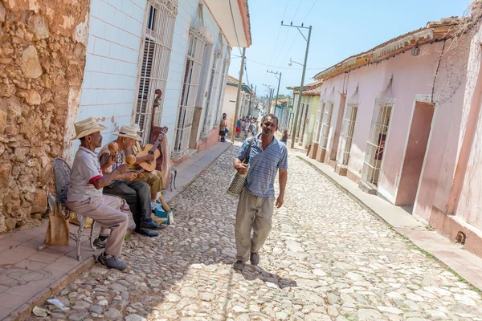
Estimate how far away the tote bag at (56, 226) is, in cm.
395.1
